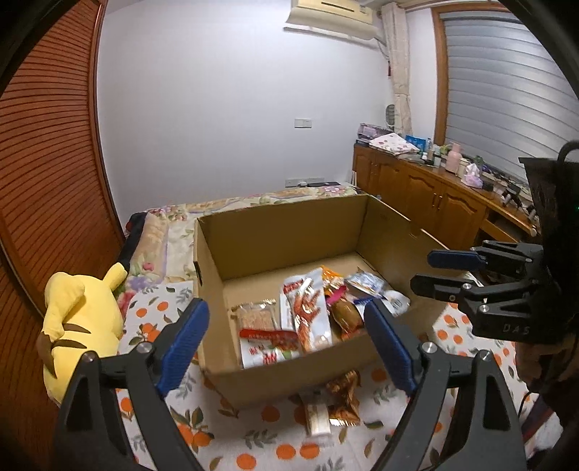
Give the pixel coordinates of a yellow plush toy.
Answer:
(80, 319)

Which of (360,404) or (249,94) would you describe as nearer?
(360,404)

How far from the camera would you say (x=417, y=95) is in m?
1.516

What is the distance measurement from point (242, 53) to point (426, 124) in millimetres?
1751

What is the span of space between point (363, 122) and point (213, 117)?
151.6 cm

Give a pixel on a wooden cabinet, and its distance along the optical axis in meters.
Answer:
[434, 203], 1.321 meters

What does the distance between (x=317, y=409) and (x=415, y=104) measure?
7.788 ft

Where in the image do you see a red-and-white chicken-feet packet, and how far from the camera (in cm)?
(308,315), 28.2 cm

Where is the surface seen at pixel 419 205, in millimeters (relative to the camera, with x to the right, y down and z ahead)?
(1009, -271, 1472)

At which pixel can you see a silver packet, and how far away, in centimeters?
(364, 283), 33.6 centimeters

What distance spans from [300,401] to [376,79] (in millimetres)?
2646

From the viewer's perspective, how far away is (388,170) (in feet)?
5.755

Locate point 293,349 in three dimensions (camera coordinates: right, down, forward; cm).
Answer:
(0.7, 12.2, 23.0)

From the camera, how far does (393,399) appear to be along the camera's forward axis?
193 mm

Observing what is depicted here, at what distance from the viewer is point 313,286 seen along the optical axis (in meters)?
0.317

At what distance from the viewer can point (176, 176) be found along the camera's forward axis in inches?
70.25

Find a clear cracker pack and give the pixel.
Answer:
(255, 315)

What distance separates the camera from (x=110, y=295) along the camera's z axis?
45.8 cm

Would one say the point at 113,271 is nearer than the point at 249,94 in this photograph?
Yes

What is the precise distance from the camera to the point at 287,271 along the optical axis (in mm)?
394

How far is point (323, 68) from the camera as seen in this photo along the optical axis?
1.625 m

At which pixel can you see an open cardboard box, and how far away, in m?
[279, 232], 0.362 m

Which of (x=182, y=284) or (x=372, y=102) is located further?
(x=372, y=102)
